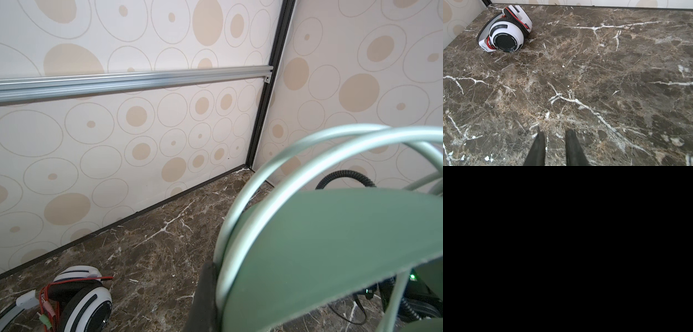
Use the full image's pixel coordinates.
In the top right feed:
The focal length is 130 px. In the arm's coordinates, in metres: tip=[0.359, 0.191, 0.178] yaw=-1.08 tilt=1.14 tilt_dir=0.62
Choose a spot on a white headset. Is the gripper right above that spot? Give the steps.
White headset: at (506, 32)
Where the gripper would land: (580, 154)
Gap right in the image ≈ -0.157 m
Gap up in the image ≈ 0.262 m
Image right, in the arm's axes = (cos(yaw), sin(yaw)) = (cos(-1.08), sin(-1.08)) = (0.471, -0.882)
Image up, in the arm's axes = (-sin(yaw), cos(yaw)) = (0.882, 0.471)
Move = gap right · image right + gap up · image up = -0.157 · (0.471, -0.882) + 0.262 · (0.882, 0.471) = (0.157, 0.262) m
Goal = tip + move = (0.359, 0.191) + (0.157, 0.262) = (0.516, 0.453) m
Length of the move = √(0.157² + 0.262²) = 0.305 m
Lined up (within 0.02 m)? 0.305 ≥ 0.02, so no
